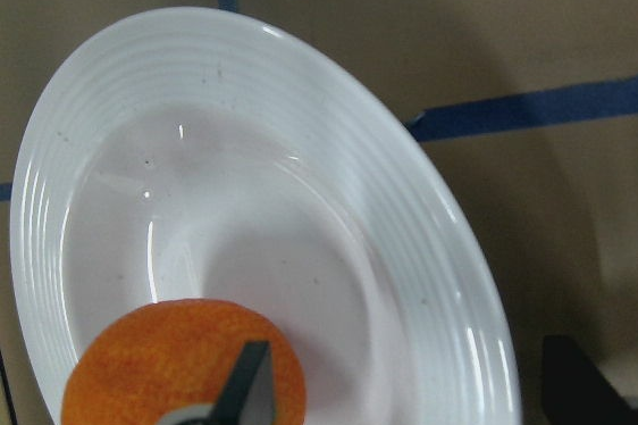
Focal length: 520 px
> If the gripper wants to line up with the white round plate near (202, 156), which way should it move laterally?
A) left B) right
A
> Looking at the frame, which way is the white round plate near (202, 156) from the orange near (165, 359), up or down?
A) up B) down
A
> Is the gripper located right or left of the orange near (165, 359) in the camera view?
A) left B) right
B
> Does the gripper undershoot the white round plate near (202, 156) with its fingertips when it advances 2 centimeters in its pointing direction?
A) Yes B) No
A
